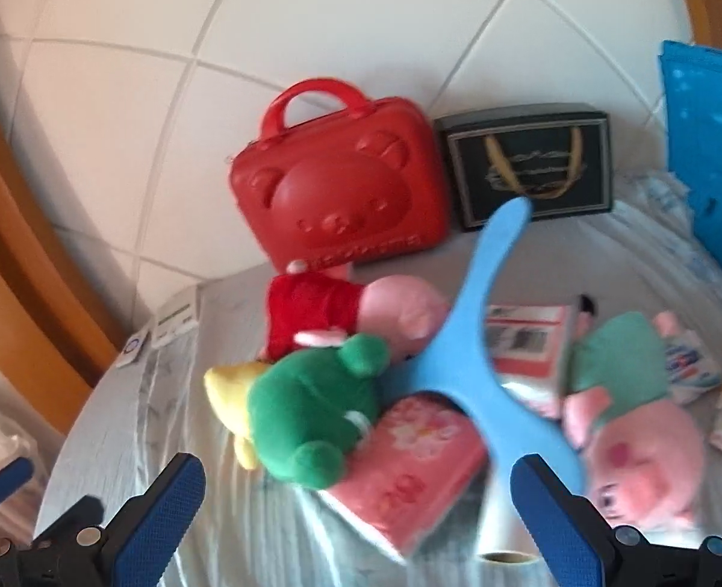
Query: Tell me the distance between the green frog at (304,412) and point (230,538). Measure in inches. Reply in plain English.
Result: Measured in 3D, the distance from the green frog at (304,412) to point (230,538) is 6.2 inches.
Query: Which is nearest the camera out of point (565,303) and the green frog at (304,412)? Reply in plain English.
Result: Of point (565,303) and the green frog at (304,412), nearest the camera position is the green frog at (304,412).
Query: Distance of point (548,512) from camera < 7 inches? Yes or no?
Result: yes
